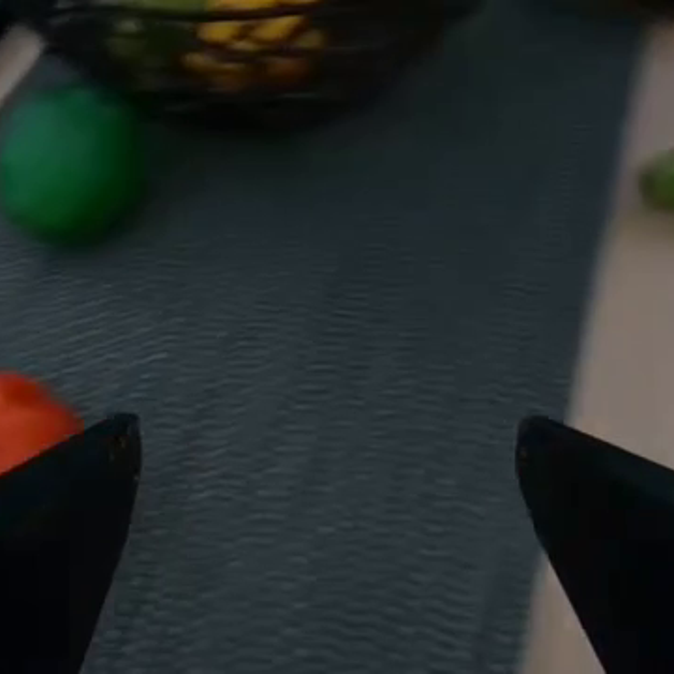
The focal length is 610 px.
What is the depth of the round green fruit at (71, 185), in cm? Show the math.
Real size ≈ 7.4 cm
Edge pixels: (71, 88), (71, 242)
Size in the image = 242 − 88 = 154 px
Depth = focal length × real size ÷ size in the image = 610 × 7.4 ÷ 154 = 29.3 cm
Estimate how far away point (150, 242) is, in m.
0.319
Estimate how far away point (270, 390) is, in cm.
28.2
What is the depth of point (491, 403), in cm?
27.6
